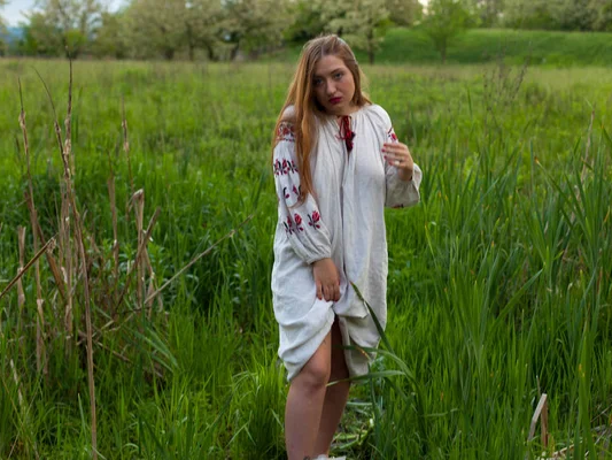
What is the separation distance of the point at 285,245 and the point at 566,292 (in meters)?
1.15

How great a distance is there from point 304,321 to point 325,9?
44.8m

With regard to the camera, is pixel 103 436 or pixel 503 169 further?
pixel 503 169

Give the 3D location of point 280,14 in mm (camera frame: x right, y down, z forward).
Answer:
(-1669, -14216, 47266)

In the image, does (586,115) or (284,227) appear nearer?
(284,227)

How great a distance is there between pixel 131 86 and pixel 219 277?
30.1 ft

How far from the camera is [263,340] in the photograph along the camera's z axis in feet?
9.68

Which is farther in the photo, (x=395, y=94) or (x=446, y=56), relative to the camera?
(x=446, y=56)

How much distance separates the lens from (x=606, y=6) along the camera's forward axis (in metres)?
10.8

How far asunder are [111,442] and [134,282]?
0.93 metres

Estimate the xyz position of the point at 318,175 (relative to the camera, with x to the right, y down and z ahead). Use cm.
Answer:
(3, -15, 191)

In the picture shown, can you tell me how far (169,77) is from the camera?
13131 mm

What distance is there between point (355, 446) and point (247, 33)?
154ft

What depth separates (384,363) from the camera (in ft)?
8.05

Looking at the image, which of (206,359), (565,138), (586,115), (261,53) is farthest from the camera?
(261,53)

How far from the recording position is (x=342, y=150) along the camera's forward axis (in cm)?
196

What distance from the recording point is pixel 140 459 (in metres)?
2.16

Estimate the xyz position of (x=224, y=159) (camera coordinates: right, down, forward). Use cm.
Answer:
(-68, -59, 595)

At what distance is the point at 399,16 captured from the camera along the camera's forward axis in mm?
49351

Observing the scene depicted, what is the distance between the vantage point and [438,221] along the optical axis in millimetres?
3345

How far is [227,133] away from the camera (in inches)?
301

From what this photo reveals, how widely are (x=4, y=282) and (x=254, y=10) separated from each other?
45.6 meters

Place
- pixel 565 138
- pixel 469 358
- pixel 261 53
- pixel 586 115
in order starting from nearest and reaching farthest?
pixel 469 358 → pixel 565 138 → pixel 586 115 → pixel 261 53
